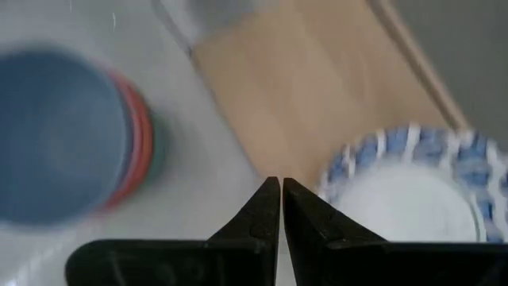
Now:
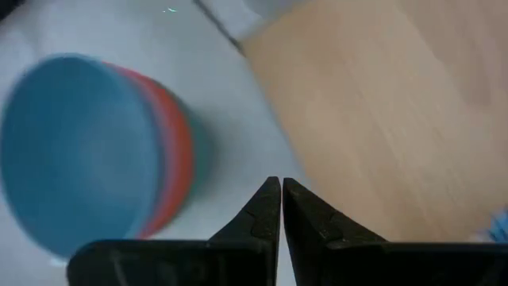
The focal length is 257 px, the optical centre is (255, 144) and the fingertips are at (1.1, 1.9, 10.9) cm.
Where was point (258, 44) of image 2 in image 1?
[206, 52]
